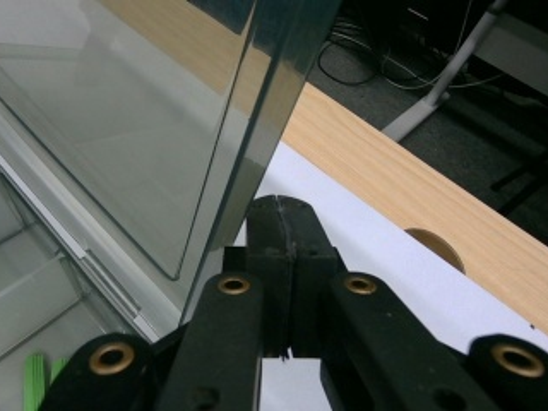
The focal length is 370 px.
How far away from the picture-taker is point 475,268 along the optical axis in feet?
0.84

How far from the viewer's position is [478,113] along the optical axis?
1568 mm

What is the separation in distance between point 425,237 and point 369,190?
0.05 m

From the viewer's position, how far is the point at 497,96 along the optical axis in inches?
66.05

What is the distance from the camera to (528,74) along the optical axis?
124.3 cm

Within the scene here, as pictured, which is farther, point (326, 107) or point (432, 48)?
point (432, 48)

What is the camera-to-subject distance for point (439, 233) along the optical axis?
0.27 meters

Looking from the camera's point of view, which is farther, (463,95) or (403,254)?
(463,95)

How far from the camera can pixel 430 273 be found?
21.1 cm

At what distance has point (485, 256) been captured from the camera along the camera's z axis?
264 millimetres

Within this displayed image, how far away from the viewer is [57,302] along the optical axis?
143 millimetres

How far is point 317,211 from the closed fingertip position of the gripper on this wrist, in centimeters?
10.9

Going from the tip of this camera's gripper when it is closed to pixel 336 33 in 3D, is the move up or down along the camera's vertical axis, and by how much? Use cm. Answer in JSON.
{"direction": "up", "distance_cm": 77.2}

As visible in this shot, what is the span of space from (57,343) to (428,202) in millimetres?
250

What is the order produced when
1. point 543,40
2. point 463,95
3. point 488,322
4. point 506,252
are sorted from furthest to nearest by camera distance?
point 463,95 → point 543,40 → point 506,252 → point 488,322

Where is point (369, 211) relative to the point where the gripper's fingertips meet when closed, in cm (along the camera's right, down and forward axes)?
(5.6, -0.3, 11.5)

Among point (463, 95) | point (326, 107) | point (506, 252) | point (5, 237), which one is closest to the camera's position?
point (5, 237)

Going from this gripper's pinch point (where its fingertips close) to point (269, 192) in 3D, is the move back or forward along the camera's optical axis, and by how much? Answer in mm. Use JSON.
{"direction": "forward", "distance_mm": 108}

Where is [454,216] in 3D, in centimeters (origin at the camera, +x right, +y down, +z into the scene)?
(12.9, 0.8, 27.8)

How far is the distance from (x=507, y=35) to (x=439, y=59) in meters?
0.47

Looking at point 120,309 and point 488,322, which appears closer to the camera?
point 120,309

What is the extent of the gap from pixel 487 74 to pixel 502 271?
1.44 metres

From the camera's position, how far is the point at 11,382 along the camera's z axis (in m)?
0.13

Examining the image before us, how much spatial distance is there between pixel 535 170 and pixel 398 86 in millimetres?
605

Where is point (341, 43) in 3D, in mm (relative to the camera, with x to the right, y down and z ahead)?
(290, -704, 1640)

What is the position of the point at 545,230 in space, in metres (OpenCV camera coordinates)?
(0.879, 0.081, 1.279)

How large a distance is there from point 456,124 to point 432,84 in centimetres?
20.6
